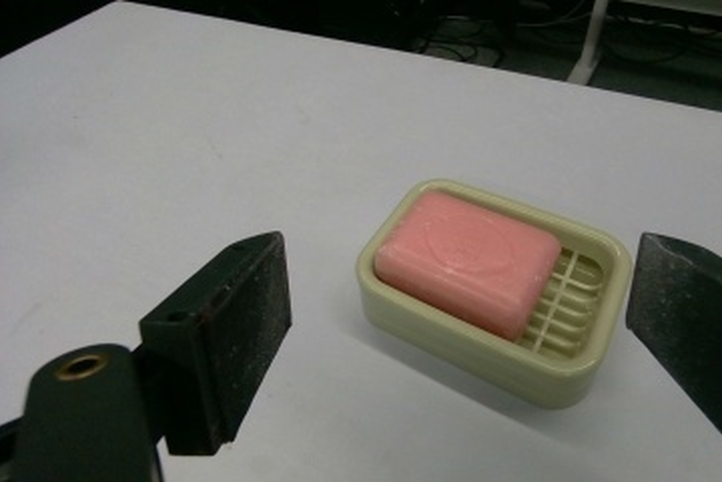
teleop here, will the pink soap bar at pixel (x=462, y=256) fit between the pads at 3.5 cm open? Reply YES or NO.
NO
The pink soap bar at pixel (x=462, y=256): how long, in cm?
About 7.5 cm.
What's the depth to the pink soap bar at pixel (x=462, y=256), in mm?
The depth is 202 mm.
